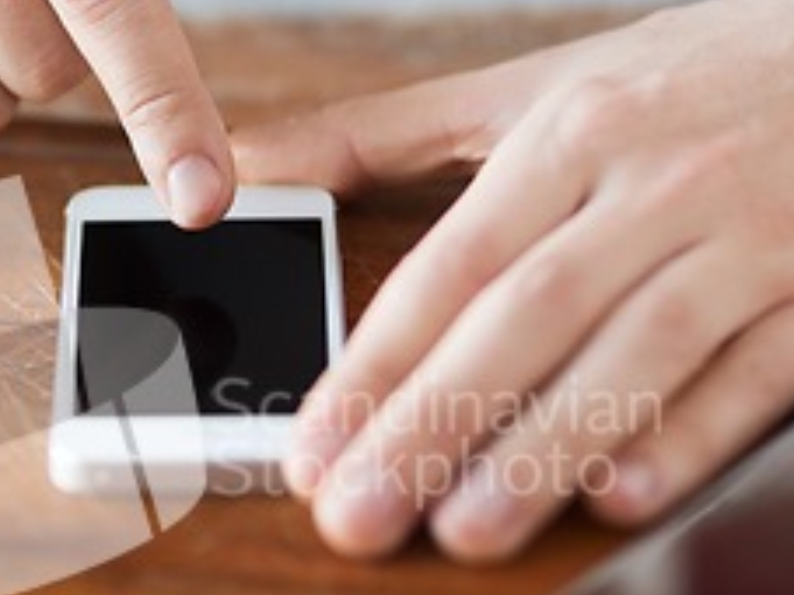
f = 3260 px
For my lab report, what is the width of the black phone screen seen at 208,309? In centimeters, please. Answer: 5.5 cm
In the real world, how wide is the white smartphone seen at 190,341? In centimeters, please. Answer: 6.1 cm
